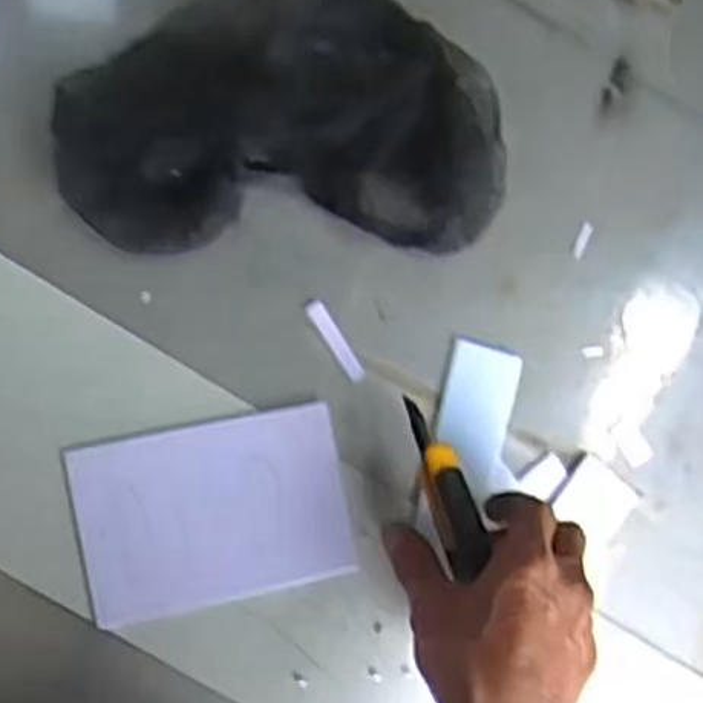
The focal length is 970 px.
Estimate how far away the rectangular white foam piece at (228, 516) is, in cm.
50.9
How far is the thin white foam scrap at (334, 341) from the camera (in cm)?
52.8
